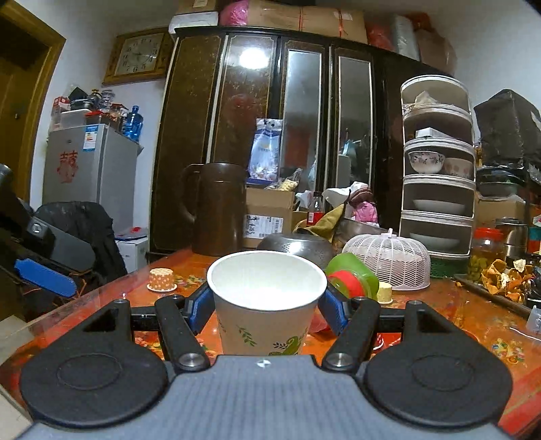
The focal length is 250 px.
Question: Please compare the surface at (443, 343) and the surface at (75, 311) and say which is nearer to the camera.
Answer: The surface at (443, 343).

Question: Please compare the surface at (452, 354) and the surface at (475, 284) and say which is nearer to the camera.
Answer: The surface at (452, 354).

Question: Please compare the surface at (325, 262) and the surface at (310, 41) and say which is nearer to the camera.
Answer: The surface at (325, 262).

